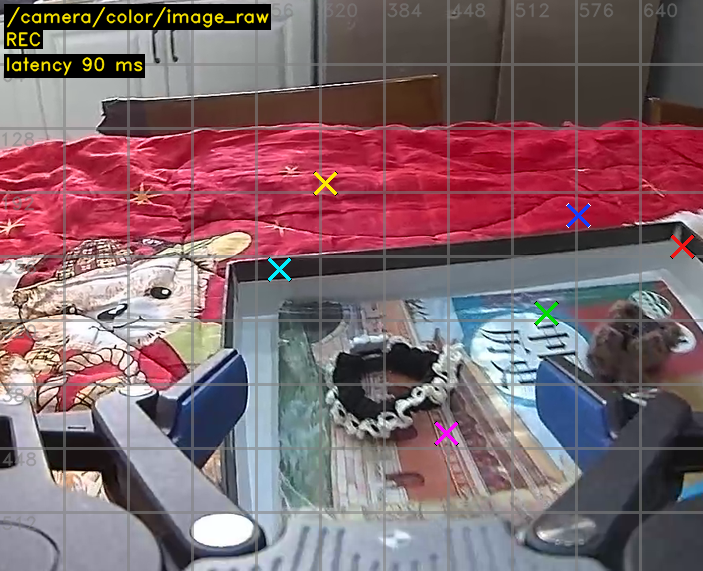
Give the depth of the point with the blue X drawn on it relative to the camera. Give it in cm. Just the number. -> 46.9
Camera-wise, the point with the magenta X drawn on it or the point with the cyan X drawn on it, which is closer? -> point with the magenta X drawn on it
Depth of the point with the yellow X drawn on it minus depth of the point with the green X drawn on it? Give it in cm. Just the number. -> 14.9
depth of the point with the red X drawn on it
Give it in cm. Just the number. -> 38.1
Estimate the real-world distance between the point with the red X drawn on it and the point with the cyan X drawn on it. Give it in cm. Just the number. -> 28.5
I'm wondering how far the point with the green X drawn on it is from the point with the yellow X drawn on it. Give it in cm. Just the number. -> 23.2
